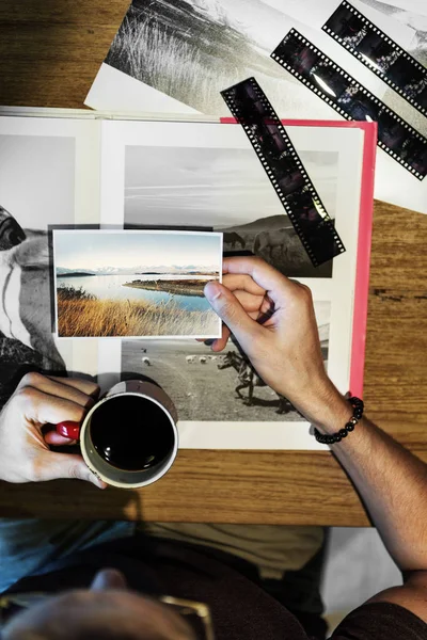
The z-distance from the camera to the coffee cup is 77.8 centimetres.
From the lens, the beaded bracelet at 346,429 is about 82.7 centimetres away.
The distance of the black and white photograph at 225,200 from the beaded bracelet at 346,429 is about 24.4 centimetres.
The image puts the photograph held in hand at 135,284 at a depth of 82.7 centimetres.
